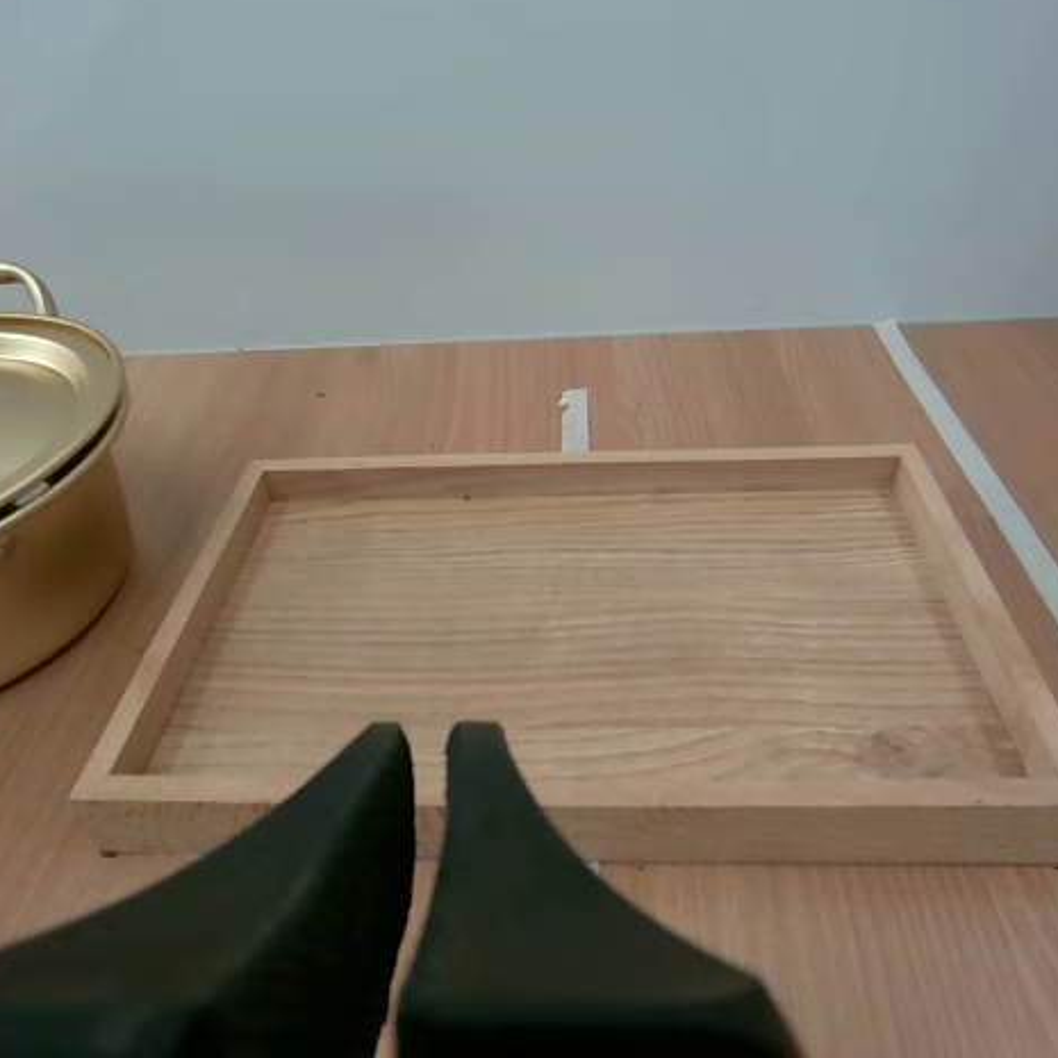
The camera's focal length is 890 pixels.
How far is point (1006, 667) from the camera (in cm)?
24.3
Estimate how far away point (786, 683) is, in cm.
26.5
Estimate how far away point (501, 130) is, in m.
0.415
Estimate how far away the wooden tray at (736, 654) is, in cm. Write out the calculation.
Real size ≈ 25.8 cm
Opposite edges: (152, 650), (1030, 655)
Size in the image = √((1030 − 152)² + (655 − 650)²) = 878 px
Distance from the camera = focal length × real size / size in the image = 890 × 25.8 / 878 = 26.2 cm
